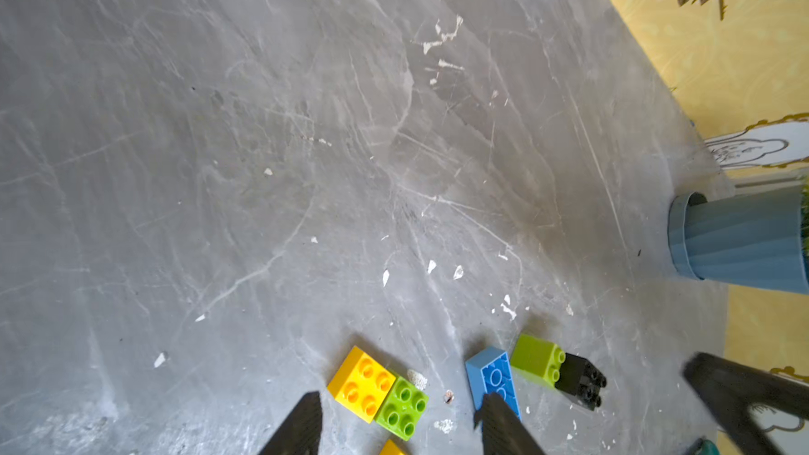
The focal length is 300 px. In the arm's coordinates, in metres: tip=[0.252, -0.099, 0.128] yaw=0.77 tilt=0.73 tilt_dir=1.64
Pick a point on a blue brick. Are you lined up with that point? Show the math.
Blue brick: at (490, 376)
Spot straight below the gripper: (302, 330)
Error right in the image ≈ 0.148 m
Error up in the image ≈ -0.047 m
Image right, in the arm's axes = (cos(yaw), sin(yaw)) = (cos(0.77), sin(0.77)) = (0.718, 0.696)
Image up, in the arm's axes = (-sin(yaw), cos(yaw)) = (-0.696, 0.718)
Move = error right * image right + error up * image up = 0.148 * (0.718, 0.696) + (-0.047) * (-0.696, 0.718) = (0.139, 0.069) m
Goal = tip + move = (0.252, -0.099) + (0.139, 0.069) = (0.391, -0.030) m
Length of the move = sqrt(0.139^2 + 0.069^2) = 0.155 m
Lined up (within 0.02 m)? 0.155 >= 0.02, so no
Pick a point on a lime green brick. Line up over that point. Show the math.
Lime green brick: at (538, 357)
Spot straight below the gripper: (302, 330)
Error right in the image ≈ 0.202 m
Error up in the image ≈ -0.039 m
Image right, in the arm's axes = (cos(yaw), sin(yaw)) = (cos(0.77), sin(0.77)) = (0.718, 0.696)
Image up, in the arm's axes = (-sin(yaw), cos(yaw)) = (-0.696, 0.718)
Move = error right * image right + error up * image up = 0.202 * (0.718, 0.696) + (-0.039) * (-0.696, 0.718) = (0.172, 0.113) m
Goal = tip + move = (0.252, -0.099) + (0.172, 0.113) = (0.424, 0.014) m
Length of the move = sqrt(0.172^2 + 0.113^2) = 0.206 m
Lined up to begin with (within 0.02 m)? 0.206 >= 0.02, so no
